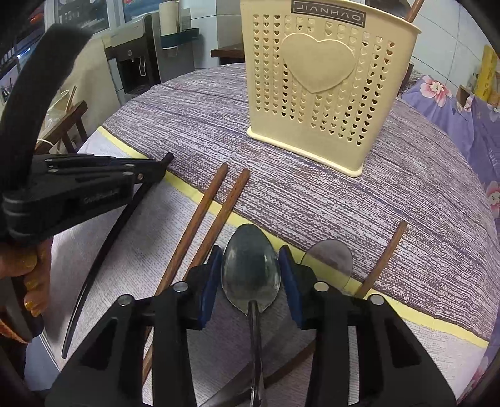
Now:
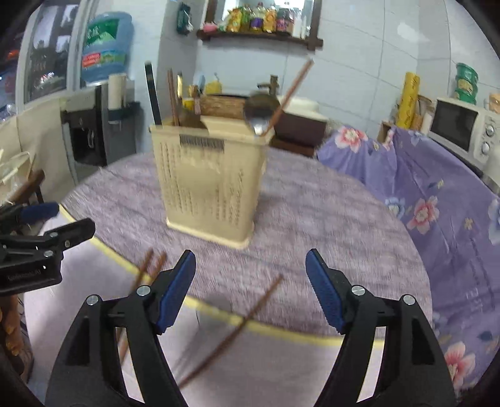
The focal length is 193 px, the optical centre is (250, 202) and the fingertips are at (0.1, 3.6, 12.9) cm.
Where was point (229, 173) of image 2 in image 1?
[368, 61]
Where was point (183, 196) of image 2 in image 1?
[282, 94]
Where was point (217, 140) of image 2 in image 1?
[355, 11]
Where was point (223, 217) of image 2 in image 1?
[343, 128]
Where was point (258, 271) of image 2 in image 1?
[378, 212]
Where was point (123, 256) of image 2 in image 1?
[180, 175]
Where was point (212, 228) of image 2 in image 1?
[318, 144]
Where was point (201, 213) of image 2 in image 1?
[307, 120]
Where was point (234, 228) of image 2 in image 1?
[353, 148]
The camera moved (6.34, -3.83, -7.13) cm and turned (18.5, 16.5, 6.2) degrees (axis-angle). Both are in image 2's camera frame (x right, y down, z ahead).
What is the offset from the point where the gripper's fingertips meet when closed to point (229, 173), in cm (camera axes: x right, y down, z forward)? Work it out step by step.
In image 1: (368, 61)
Lens distortion: too large to triangulate
Estimated depth ≈ 20.3 cm
Right of the camera = (x − centre x) × depth / focal length = (229 − 250) × 20.3 / 193 = -2.2 cm
Down from the camera = (y − centre y) × depth / focal length = (173 − 202) × 20.3 / 193 = -3.1 cm
From the fingertips = (right, down, depth) − fingertips = (-2.2, -3.1, 20.3) − (0.1, 3.6, 12.9) = (-2.3, -6.7, 7.4) cm
Between the fingers? no
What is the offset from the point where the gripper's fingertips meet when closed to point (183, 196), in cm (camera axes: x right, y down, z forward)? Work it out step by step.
In image 1: (282, 94)
Lens distortion: too large to triangulate
Estimated depth ≈ 24.2 cm
Right of the camera ≈ -8.8 cm
Down from the camera ≈ -0.7 cm
From the fingertips = (right, down, depth) − fingertips = (-8.8, -0.7, 24.2) − (0.1, 3.6, 12.9) = (-8.9, -4.3, 11.3) cm
Between the fingers? no
